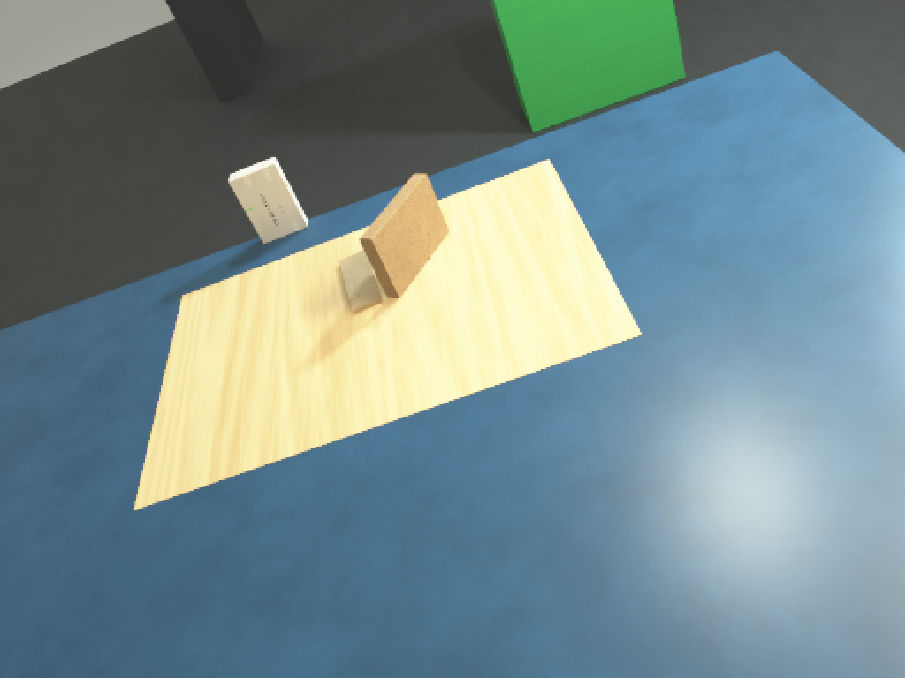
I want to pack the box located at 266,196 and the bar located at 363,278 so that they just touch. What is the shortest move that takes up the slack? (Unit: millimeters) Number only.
107

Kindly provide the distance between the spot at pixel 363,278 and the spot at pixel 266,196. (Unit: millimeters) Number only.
176

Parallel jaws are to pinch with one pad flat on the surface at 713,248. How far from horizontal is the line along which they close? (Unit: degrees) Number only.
90

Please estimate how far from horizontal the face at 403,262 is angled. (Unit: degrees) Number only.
90

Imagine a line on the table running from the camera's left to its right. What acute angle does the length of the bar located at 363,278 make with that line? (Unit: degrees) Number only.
75

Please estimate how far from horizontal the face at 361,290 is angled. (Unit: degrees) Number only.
0

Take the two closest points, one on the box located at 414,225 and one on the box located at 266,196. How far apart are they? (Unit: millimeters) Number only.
175

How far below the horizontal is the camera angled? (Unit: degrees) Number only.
38

